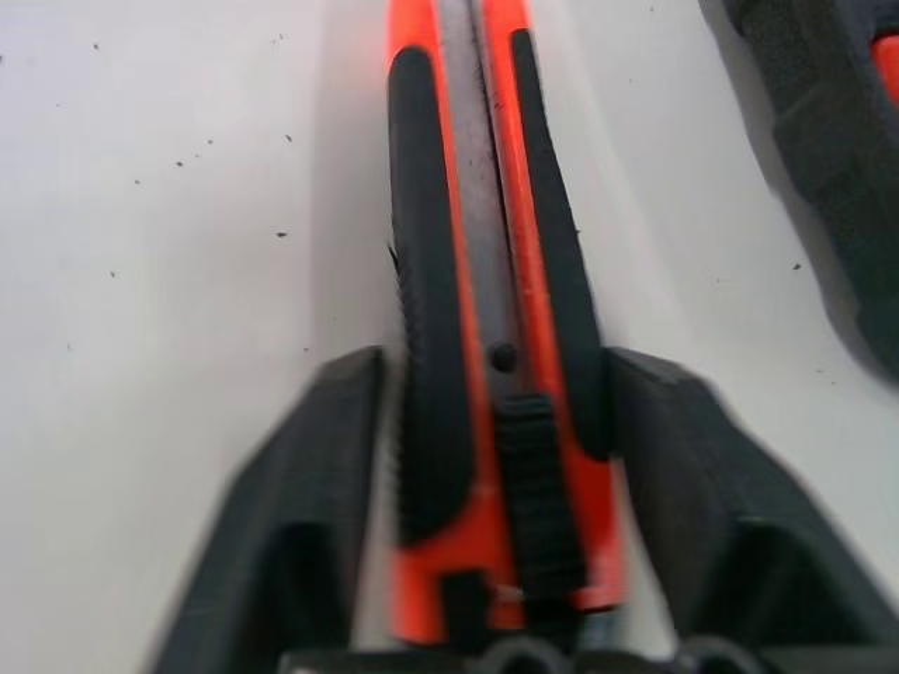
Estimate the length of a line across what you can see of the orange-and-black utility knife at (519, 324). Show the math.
Physical size ≈ 3.2 cm
Opposite edges: (406, 326), (596, 323)
Size in the image = √((596 − 406)² + (326 − 323)²) = 190 px
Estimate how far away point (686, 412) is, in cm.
7.5
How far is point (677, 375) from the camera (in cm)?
8.4
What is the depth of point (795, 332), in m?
0.108
